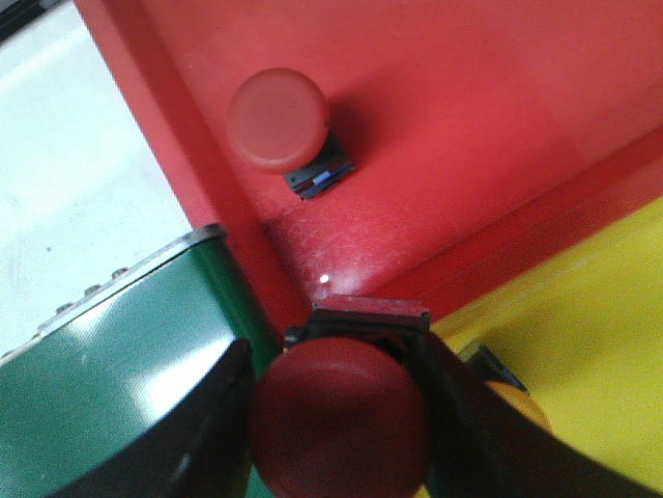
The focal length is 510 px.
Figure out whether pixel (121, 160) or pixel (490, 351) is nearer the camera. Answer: Pixel (490, 351).
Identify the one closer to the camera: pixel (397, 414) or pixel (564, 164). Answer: Pixel (397, 414).
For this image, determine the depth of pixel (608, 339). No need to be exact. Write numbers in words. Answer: Twenty-four centimetres.
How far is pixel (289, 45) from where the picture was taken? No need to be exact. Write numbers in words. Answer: Twenty-seven centimetres.
